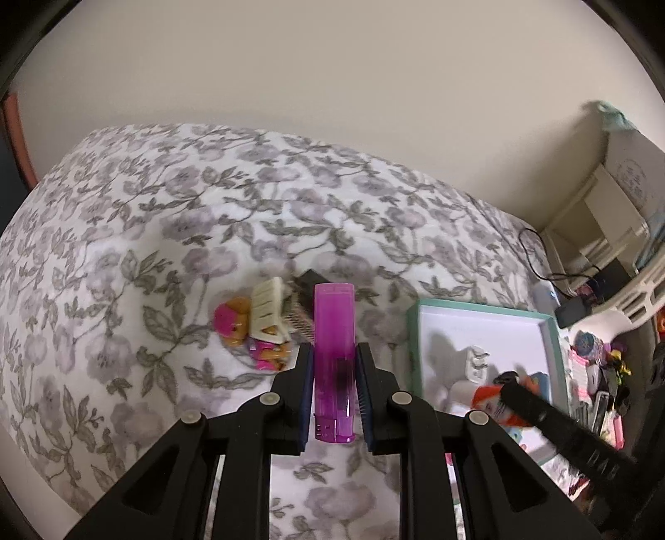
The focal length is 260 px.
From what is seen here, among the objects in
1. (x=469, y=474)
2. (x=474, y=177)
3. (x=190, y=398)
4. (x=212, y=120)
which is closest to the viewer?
(x=469, y=474)

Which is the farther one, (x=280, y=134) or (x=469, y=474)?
(x=280, y=134)

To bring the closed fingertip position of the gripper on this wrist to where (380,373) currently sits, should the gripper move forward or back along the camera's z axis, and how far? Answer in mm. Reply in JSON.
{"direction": "back", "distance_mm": 35}

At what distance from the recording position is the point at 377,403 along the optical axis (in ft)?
0.263

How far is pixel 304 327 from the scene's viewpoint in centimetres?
21.0

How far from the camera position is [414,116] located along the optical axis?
390 millimetres

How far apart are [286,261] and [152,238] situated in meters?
0.181

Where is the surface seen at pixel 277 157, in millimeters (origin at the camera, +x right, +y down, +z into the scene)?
(-93, -220, 390)

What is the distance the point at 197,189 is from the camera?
321 millimetres

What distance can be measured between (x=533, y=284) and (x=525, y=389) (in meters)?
0.379

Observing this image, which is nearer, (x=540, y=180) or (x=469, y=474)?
(x=469, y=474)

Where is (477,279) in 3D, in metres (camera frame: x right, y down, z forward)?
(0.221, -0.009, 0.343)

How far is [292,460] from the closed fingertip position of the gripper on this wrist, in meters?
0.139

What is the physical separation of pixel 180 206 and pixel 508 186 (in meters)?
0.661

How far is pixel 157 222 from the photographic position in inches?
10.88

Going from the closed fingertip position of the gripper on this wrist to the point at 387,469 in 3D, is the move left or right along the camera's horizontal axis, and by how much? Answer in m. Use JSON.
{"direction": "right", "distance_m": 0.055}

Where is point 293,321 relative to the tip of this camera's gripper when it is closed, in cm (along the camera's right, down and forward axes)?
(-3.1, -0.6, 7.4)

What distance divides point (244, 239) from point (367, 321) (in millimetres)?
174

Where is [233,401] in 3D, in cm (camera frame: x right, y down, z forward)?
(-9.0, 10.5, 20.5)

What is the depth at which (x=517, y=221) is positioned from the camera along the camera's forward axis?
18.97 inches

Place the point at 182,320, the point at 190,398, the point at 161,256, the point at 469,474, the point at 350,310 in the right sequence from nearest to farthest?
the point at 469,474, the point at 350,310, the point at 190,398, the point at 182,320, the point at 161,256

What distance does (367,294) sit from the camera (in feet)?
0.952

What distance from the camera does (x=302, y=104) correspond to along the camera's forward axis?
39.6cm

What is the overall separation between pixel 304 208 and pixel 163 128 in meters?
0.426

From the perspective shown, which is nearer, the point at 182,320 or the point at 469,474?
the point at 469,474

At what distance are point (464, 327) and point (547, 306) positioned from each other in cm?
21.7

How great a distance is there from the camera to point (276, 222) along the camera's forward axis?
31.3 cm
